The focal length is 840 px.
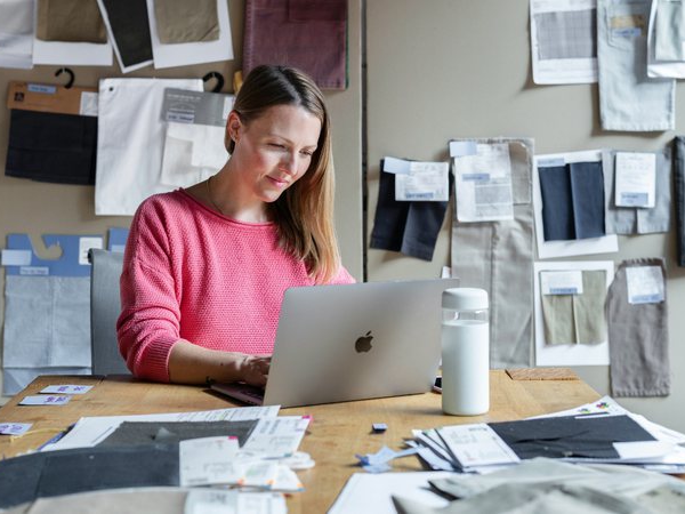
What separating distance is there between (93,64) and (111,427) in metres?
1.73

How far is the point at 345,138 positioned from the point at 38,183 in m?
0.96

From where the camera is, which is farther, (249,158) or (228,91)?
(228,91)

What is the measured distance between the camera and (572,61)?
8.48 ft

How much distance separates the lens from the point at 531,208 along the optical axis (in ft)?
8.53

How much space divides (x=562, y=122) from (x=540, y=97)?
103 millimetres

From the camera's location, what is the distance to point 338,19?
102 inches

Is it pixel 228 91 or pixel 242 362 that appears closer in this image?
pixel 242 362

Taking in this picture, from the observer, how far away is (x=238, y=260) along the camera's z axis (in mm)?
1786

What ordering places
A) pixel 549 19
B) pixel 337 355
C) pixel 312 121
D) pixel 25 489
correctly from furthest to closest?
pixel 549 19, pixel 312 121, pixel 337 355, pixel 25 489

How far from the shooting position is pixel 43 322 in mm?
2631

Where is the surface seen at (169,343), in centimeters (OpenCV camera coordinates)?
(-31, 15, 150)

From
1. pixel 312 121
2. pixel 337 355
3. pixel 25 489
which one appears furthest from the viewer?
pixel 312 121

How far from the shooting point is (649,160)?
2.59 meters

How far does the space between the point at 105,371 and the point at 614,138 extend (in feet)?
5.46

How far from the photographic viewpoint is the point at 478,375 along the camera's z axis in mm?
1250

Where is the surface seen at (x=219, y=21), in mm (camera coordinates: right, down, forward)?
(-378, -726, 2594)

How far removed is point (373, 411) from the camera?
130 cm

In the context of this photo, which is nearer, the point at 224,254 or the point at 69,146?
the point at 224,254

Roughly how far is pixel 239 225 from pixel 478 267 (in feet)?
3.33

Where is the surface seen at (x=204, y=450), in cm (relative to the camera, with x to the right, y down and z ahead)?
(-16, 22, 98)

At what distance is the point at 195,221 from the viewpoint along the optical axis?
1770 mm

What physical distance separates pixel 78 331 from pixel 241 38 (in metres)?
1.05
